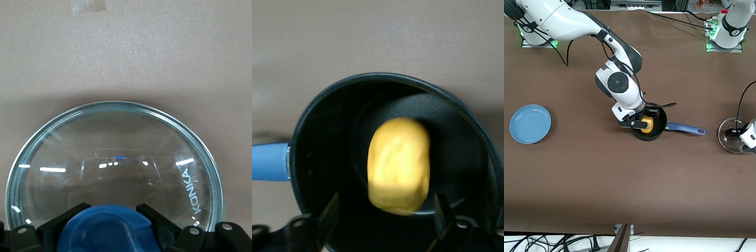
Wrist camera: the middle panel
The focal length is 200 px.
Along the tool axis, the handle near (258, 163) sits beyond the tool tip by 0.020 m.
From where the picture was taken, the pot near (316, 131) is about 0.181 m away.
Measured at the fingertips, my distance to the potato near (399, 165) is 0.031 m.
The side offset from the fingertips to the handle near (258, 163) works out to 0.117 m to the left.
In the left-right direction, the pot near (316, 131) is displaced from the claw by 0.064 m to the left.
